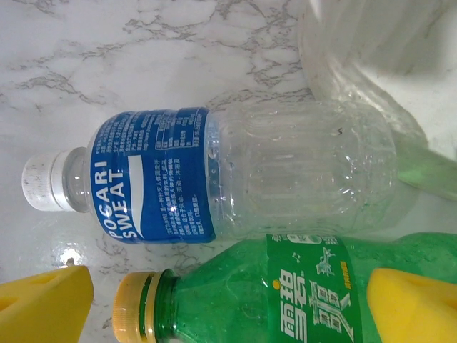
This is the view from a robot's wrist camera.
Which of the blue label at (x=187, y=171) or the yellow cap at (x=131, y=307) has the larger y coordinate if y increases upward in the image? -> The blue label
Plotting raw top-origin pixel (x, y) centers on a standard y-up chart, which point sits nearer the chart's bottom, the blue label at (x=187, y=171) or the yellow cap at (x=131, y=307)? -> The blue label
